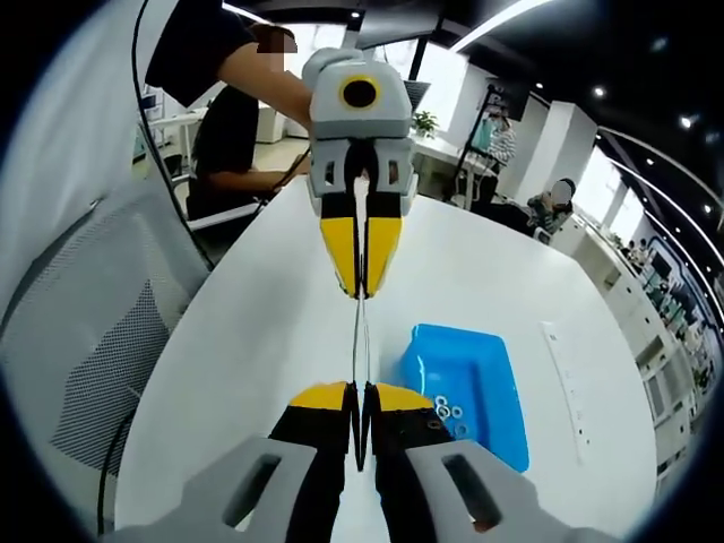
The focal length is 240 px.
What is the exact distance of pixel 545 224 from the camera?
5.310 feet

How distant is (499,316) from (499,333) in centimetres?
4.0

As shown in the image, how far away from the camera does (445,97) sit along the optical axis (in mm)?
3065

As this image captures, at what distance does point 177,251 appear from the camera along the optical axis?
23.6 cm

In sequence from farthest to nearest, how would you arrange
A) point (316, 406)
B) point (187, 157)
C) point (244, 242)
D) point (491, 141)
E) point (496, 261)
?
point (187, 157) → point (491, 141) → point (496, 261) → point (244, 242) → point (316, 406)

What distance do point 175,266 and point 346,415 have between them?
29.3 centimetres

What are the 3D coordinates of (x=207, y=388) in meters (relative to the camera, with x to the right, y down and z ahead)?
(-0.151, 0.109, 0.177)

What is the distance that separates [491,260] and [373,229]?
45.7 cm

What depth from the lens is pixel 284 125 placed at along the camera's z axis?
11.720ft

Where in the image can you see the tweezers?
(362, 339)

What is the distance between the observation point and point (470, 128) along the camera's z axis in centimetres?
329.5

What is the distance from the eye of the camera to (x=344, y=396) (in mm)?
91

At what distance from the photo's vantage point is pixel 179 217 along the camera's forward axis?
0.763ft

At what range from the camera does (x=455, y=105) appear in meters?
3.135

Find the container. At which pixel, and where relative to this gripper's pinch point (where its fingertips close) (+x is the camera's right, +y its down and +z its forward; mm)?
[482,369], offset (145, 55, 131)

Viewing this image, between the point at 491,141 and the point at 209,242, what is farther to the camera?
the point at 491,141

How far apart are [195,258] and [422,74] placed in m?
4.417

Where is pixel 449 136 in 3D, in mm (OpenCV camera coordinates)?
(1517, -2465, 3498)
